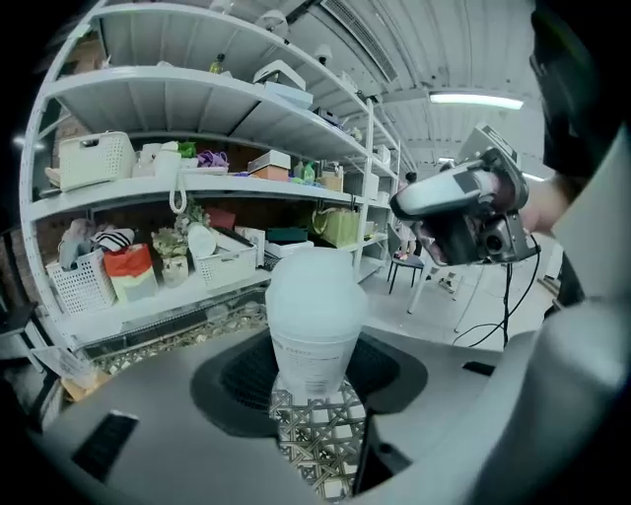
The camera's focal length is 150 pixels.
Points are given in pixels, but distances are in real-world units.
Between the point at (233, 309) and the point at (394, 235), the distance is 1.6 m.
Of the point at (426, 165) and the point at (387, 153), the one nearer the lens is the point at (387, 153).
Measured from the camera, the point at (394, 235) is 1.5 m away.
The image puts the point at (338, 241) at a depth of 1.1 m.
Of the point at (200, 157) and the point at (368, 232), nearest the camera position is the point at (200, 157).
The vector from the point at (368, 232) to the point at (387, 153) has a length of 1.1 m.
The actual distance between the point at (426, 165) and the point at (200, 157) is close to 6.0 m.
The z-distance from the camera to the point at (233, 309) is 0.4 m.
